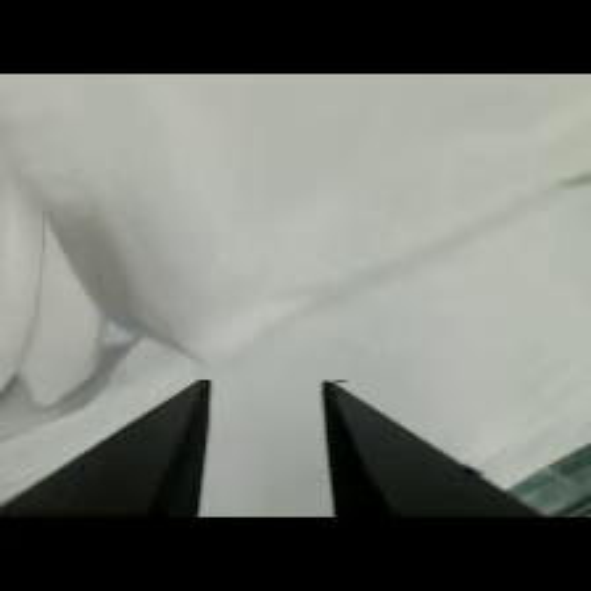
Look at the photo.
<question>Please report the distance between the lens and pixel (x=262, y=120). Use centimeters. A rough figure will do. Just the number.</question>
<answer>21</answer>
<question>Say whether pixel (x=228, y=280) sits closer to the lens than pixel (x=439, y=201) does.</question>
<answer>yes</answer>
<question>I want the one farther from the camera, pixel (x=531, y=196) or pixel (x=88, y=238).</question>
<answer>pixel (x=531, y=196)</answer>
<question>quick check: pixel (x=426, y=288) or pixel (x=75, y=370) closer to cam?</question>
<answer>pixel (x=75, y=370)</answer>
